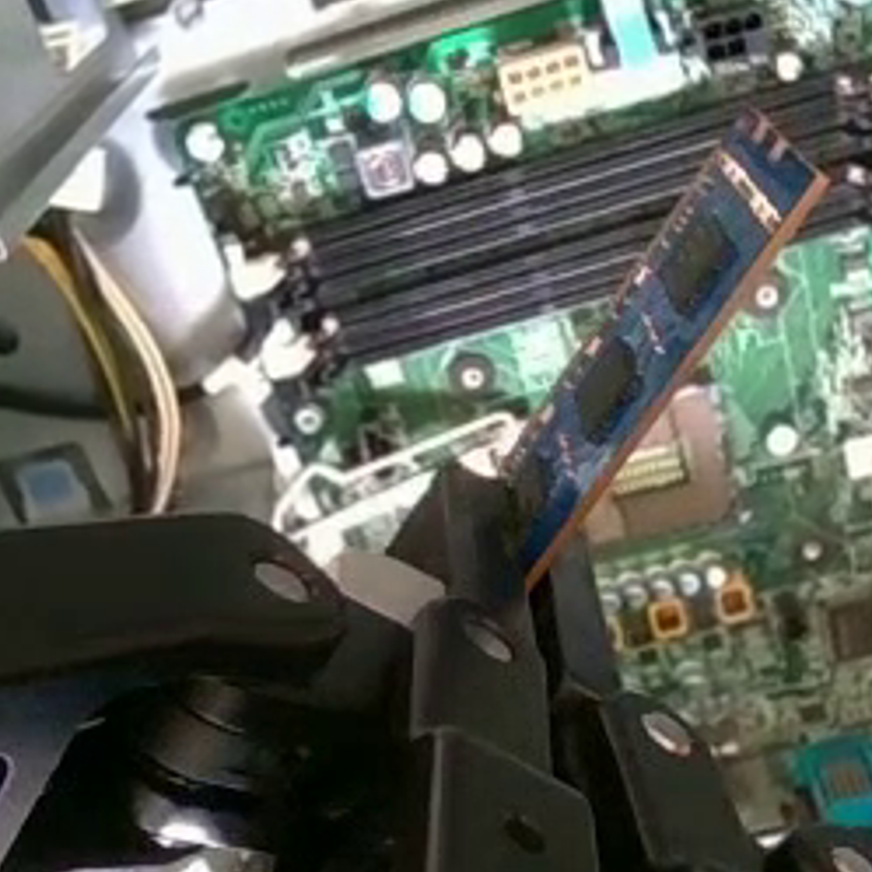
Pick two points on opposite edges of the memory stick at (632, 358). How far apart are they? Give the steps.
Actual size ≈ 4.5 cm
Opposite edges: (516, 518), (788, 145)
Size in the image = √((788 - 516)² + (518 - 145)²) = 462 px
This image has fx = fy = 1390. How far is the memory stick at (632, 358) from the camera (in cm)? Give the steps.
Depth = focal length × actual size / size in the image = 1390 × 4.5 / 462 = 13.5 cm
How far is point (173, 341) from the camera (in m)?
0.35
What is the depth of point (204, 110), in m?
0.32
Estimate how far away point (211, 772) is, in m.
0.10
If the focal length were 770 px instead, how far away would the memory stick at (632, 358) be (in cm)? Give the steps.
Depth = focal length × actual size / size in the image = 770 × 4.5 / 462 = 7.5 cm
